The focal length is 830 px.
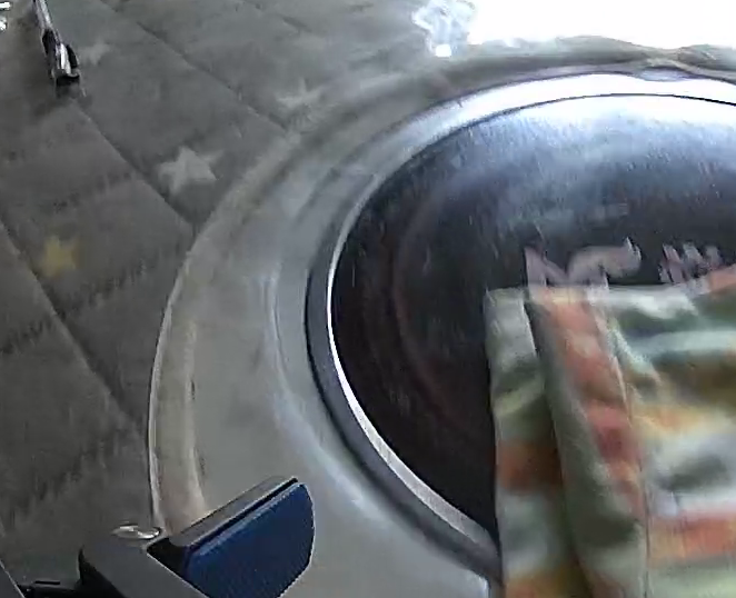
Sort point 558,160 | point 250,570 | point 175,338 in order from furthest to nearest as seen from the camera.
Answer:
point 558,160
point 175,338
point 250,570

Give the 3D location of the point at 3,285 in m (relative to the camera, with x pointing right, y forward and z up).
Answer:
(-0.122, 0.255, 0.004)

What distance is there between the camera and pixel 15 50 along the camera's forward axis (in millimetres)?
401

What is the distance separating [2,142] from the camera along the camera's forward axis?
1.069 ft

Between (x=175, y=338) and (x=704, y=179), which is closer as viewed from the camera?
(x=175, y=338)

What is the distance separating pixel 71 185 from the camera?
0.966 ft

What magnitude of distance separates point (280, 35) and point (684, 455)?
0.284m

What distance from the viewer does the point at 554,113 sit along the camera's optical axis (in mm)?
306

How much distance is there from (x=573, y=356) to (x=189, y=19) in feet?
0.993

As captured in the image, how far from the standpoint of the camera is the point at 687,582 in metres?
0.141

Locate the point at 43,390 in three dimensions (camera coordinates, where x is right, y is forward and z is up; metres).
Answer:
(-0.092, 0.219, -0.025)

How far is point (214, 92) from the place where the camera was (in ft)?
1.106

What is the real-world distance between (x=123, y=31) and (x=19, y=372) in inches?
9.21

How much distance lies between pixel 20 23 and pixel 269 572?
41.0cm

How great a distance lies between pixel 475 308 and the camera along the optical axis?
23.2 cm

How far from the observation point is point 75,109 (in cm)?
34.0

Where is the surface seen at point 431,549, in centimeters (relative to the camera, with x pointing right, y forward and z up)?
(1.3, 17.7, -5.5)

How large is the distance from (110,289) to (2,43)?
243 mm

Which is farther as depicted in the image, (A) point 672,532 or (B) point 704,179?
(B) point 704,179

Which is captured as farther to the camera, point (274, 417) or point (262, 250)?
point (262, 250)

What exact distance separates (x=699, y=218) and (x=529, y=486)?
123 mm

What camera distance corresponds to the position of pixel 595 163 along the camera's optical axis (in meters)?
0.280

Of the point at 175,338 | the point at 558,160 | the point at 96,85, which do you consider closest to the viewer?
the point at 175,338
